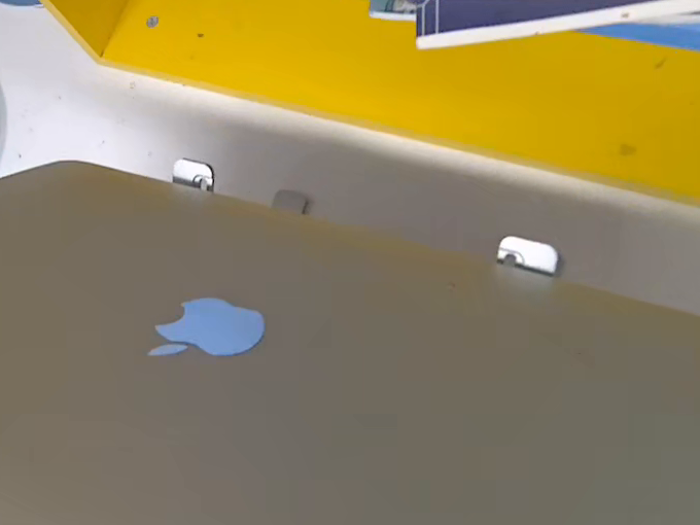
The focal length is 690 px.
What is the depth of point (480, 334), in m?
0.221
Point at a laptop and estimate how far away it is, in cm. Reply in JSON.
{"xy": [228, 439], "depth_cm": 16.5}
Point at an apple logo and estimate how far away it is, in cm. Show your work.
Pixel: (214, 327)
Edges: (157, 326), (265, 328)
Span in pixels = √((265 − 157)² + (328 − 326)²) = 108 px
Real span ≈ 3.3 cm
Distance = focal length × real span / span in pixels = 690 × 3.3 / 108 = 21.1 cm
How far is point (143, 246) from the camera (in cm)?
26.5
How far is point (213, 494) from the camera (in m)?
0.149
